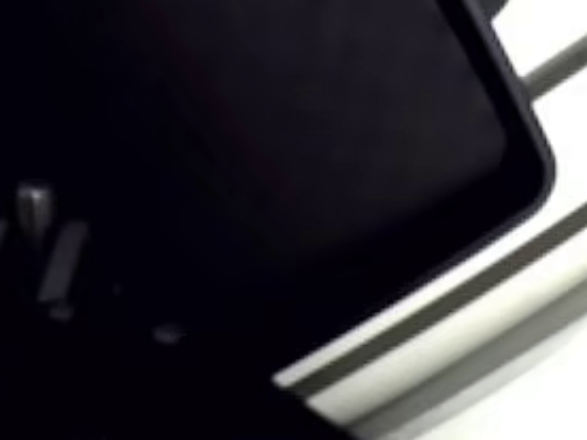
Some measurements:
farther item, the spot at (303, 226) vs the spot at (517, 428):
spot at (517, 428)
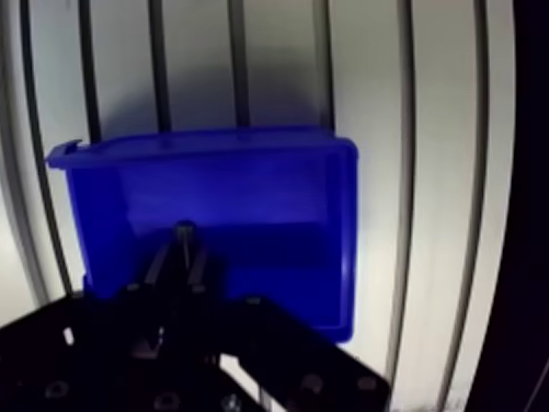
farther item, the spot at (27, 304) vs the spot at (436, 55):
spot at (27, 304)
